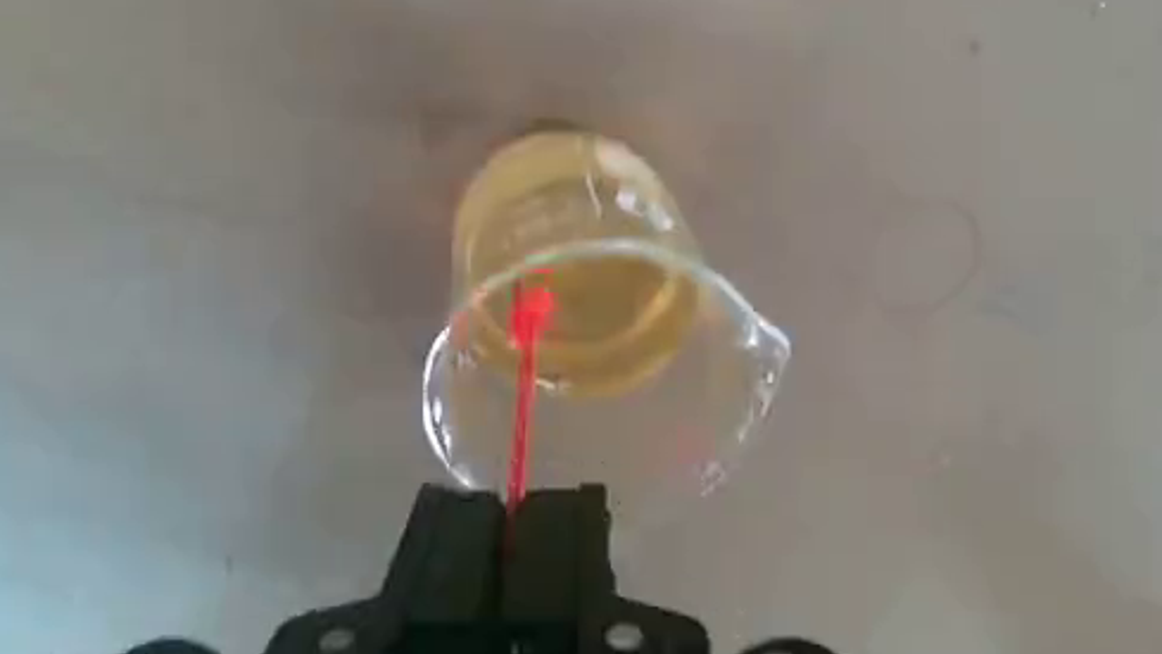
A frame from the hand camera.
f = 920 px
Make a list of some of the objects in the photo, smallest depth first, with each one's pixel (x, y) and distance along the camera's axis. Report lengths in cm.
- clear glass beaker: [652, 369], 26.5 cm
- yellow liquid: [616, 319], 28.1 cm

